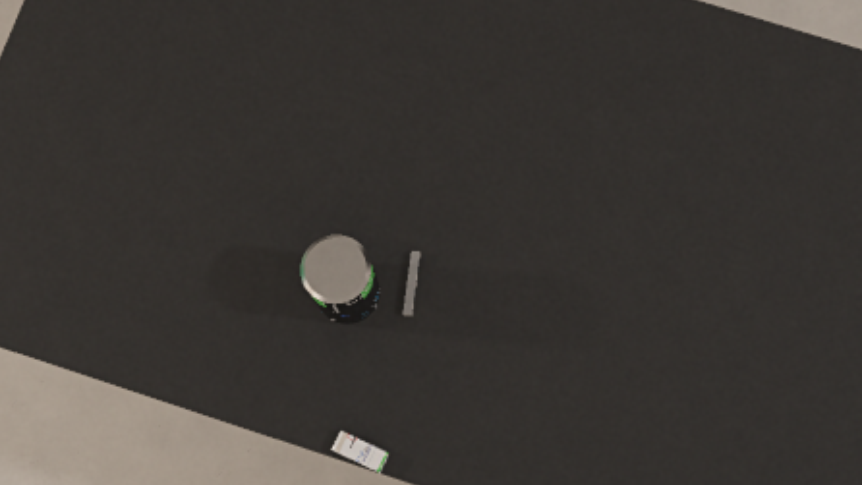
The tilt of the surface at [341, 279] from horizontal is 0°.
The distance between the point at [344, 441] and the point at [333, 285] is 17.4 cm.
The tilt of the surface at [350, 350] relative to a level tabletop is 0°.
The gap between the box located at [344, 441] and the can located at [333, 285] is 10.9 cm.
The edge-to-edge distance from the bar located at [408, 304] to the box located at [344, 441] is 13.3 cm.
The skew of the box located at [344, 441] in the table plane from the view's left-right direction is 25°.
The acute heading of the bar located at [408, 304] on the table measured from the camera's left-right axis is 83°.
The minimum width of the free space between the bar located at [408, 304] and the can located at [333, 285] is 2.7 cm.
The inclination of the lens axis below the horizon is 76°.
